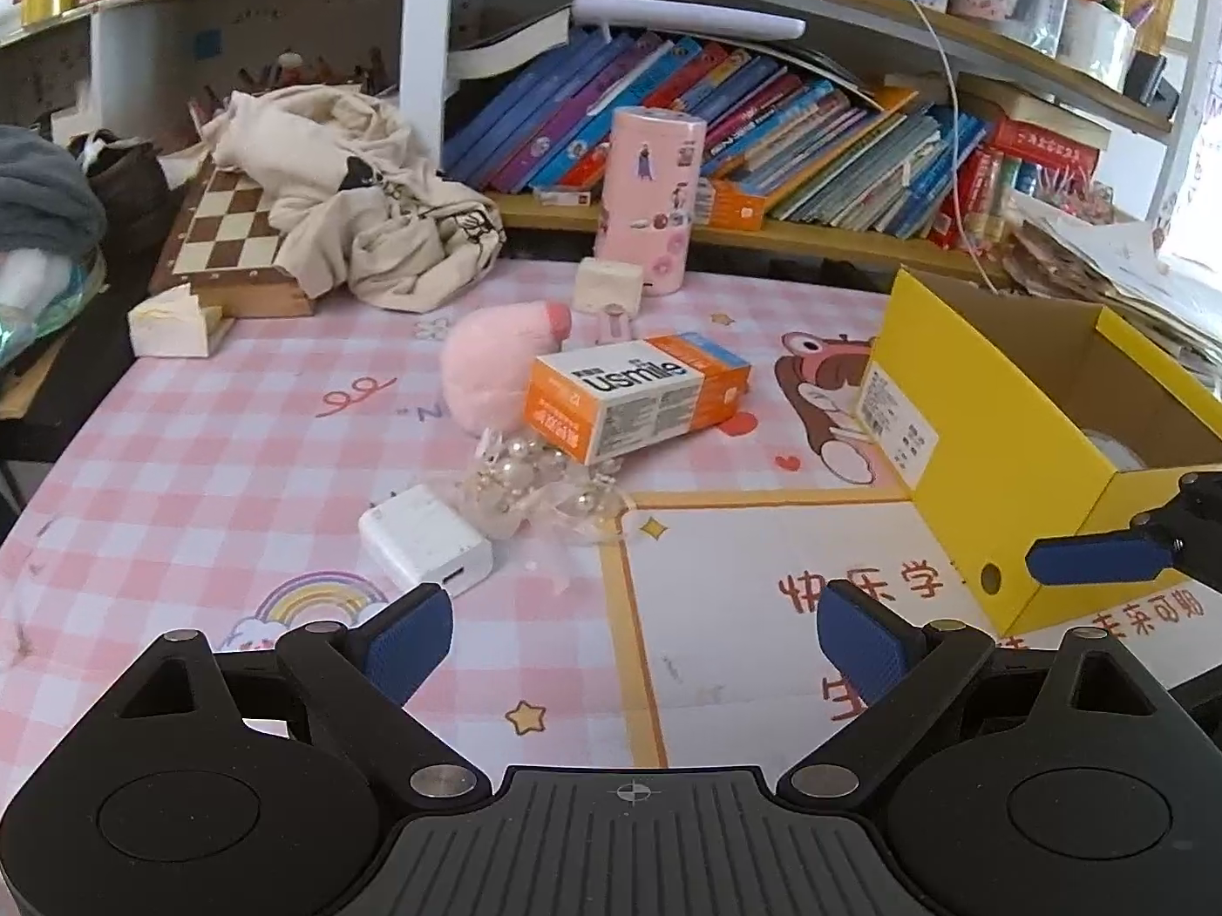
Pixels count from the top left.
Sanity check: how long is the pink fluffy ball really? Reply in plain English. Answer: The length of the pink fluffy ball is about 3.2 in.
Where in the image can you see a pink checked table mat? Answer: <200, 443>
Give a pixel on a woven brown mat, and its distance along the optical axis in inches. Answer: There isn't a woven brown mat in this view.
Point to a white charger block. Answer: <426, 552>
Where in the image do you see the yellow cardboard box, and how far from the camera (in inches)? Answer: <967, 390>, 13.6 in
